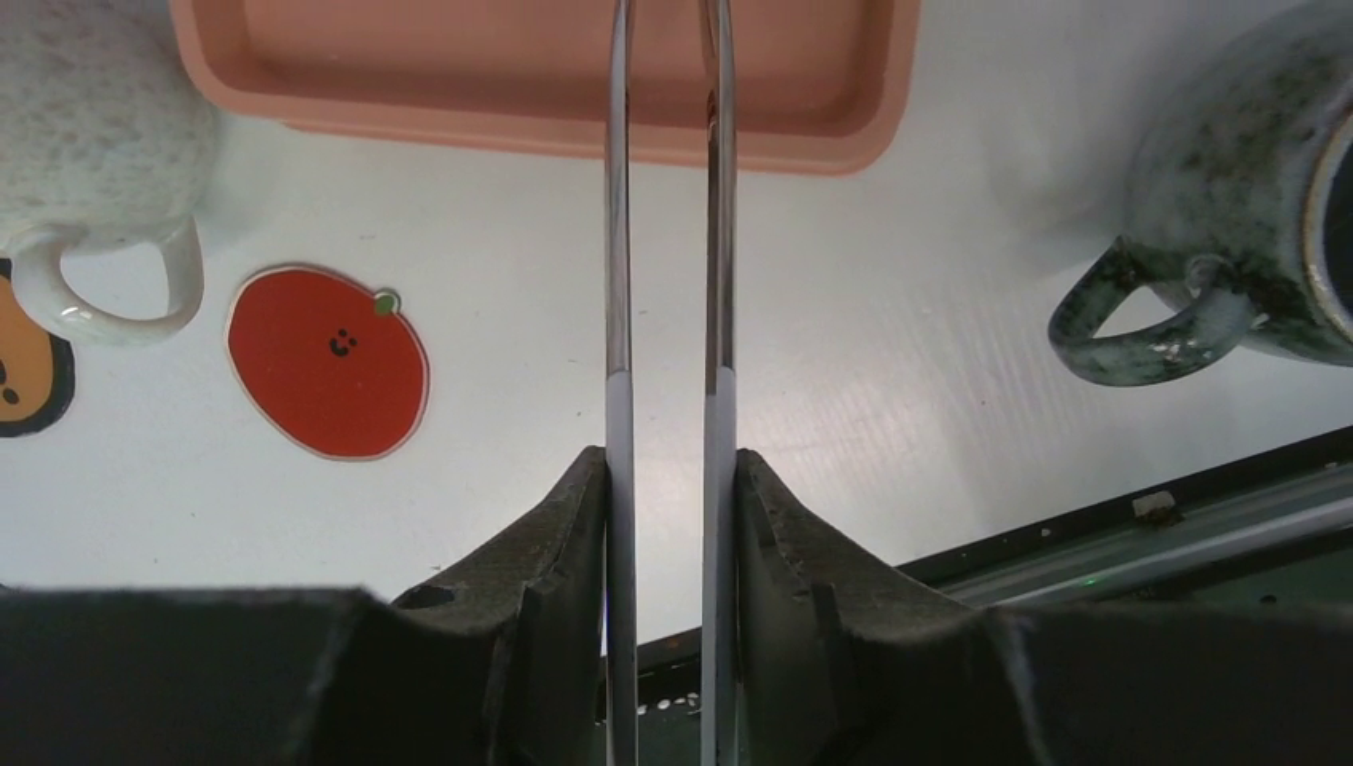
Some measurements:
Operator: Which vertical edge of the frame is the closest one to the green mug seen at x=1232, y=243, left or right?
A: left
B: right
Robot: B
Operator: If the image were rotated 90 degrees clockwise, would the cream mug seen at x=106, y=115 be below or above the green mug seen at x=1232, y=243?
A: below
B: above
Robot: B
